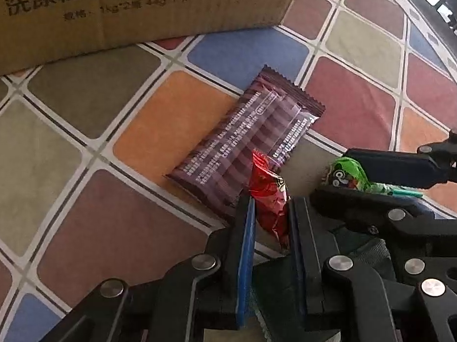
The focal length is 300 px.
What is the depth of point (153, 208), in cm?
13.1
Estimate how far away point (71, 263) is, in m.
0.106
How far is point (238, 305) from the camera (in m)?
0.068
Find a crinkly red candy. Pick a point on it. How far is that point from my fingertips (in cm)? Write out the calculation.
Where the fingertips would meet: pixel (270, 207), depth ≈ 13.1 cm
Crinkly red candy: pixel (270, 198), depth ≈ 12.3 cm
Forward = object depth − fingertip depth = 12.3 − 13.1 = -0.8 cm
Right of the fingertips ≈ 0.0 cm
Down from the fingertips ≈ -0.6 cm
Straight-line distance = √(forward² + right² + down²) = √((-0.8)² + 0.0² + (-0.6)²) = 1.0 cm
